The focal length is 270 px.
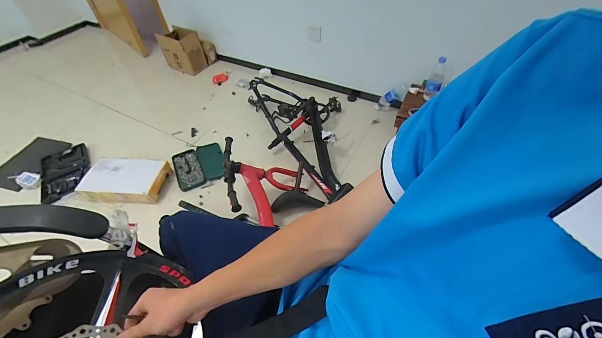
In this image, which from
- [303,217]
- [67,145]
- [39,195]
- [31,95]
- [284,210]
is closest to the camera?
[303,217]

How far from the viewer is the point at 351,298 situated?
0.311 meters

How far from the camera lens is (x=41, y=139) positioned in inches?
61.56

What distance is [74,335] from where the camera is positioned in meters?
0.384

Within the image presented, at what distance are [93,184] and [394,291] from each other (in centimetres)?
140.6

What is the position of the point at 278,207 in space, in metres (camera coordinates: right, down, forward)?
(-0.096, 0.161, 1.144)

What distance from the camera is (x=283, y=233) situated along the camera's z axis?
373 mm

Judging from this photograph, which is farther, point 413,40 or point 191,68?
point 191,68

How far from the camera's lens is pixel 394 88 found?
5.245 feet

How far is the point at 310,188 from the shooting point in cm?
123.4

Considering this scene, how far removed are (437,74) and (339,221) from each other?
1.192m

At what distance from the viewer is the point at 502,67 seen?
7.99 inches

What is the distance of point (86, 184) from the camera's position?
4.031 ft

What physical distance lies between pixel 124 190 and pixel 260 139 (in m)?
0.704

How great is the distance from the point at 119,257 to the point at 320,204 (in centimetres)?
77.0

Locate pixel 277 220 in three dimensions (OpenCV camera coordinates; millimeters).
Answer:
(-100, 220, 1163)

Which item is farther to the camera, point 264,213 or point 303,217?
point 264,213

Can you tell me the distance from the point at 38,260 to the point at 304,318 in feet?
1.643

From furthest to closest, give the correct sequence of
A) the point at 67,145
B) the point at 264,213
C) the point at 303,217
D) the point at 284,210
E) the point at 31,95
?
the point at 31,95, the point at 67,145, the point at 284,210, the point at 264,213, the point at 303,217

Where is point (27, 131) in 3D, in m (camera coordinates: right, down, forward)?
(-1.594, -0.216, 1.587)

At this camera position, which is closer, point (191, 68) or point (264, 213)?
point (264, 213)

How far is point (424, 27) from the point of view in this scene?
1.173 meters

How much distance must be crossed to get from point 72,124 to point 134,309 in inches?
66.39
